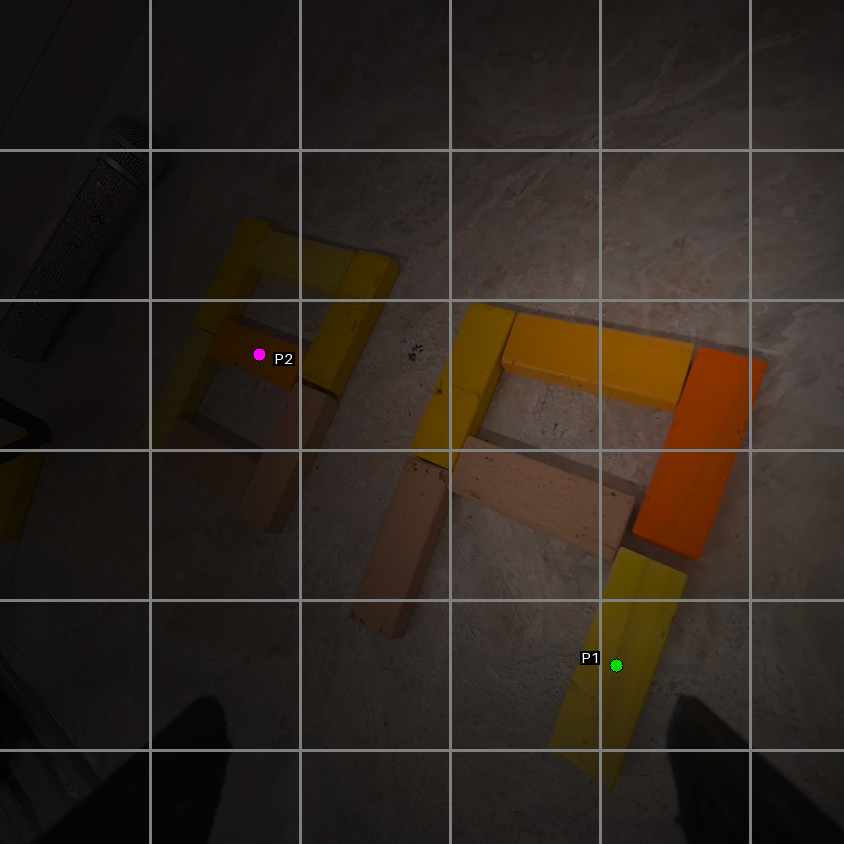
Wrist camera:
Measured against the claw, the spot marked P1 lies right.
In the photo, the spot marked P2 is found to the left of the gripper.
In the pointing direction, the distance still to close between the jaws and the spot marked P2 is 10.4 inches.
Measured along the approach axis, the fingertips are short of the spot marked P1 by 3.3 inches.
